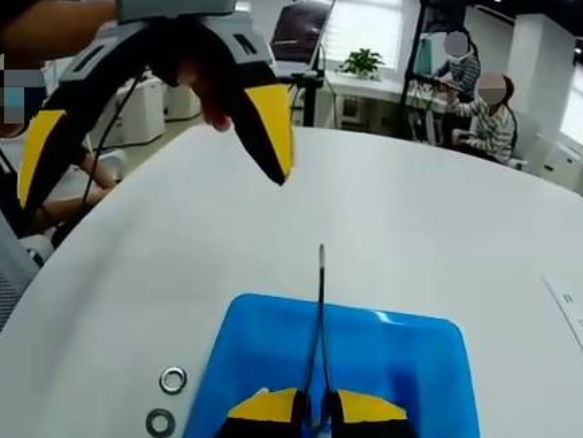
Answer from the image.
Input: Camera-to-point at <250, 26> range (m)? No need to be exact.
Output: 0.15 meters
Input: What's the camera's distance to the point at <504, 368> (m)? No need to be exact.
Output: 0.15 meters
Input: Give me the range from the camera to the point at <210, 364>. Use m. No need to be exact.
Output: 0.11 meters
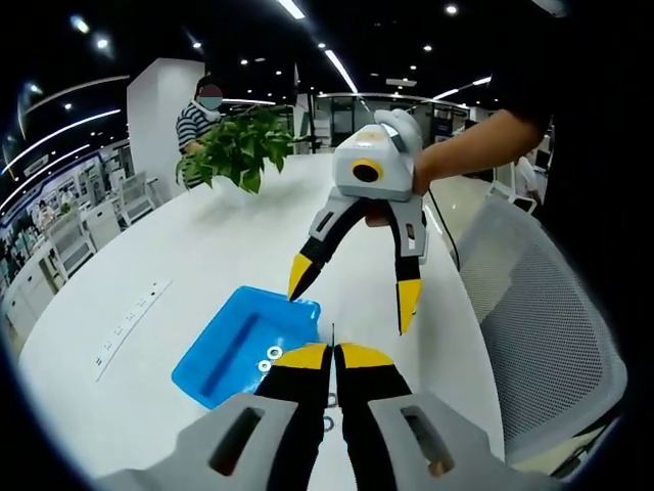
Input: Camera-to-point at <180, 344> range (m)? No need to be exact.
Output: 0.24 meters
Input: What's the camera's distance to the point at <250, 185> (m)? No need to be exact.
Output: 0.61 meters
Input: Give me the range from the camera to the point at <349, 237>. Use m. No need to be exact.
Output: 0.50 meters
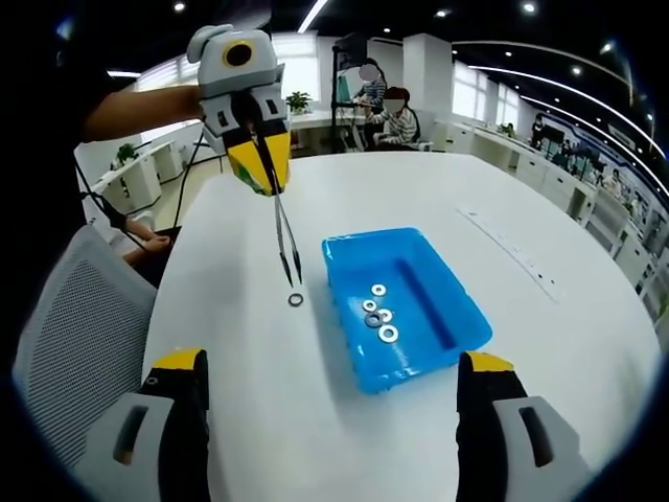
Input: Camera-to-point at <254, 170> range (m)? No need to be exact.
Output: 0.14 meters
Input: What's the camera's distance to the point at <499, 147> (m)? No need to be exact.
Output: 2.24 meters
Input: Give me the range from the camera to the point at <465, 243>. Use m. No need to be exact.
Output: 0.33 meters
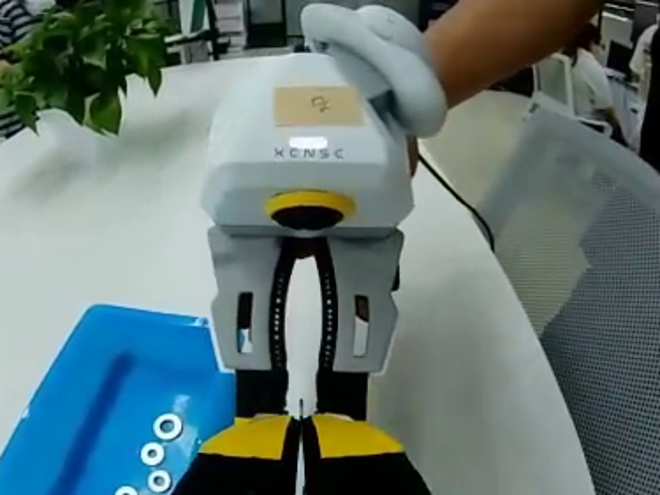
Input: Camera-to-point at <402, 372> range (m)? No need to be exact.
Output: 0.26 meters
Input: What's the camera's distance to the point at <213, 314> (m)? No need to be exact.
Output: 0.16 meters
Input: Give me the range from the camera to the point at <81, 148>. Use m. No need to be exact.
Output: 0.63 meters
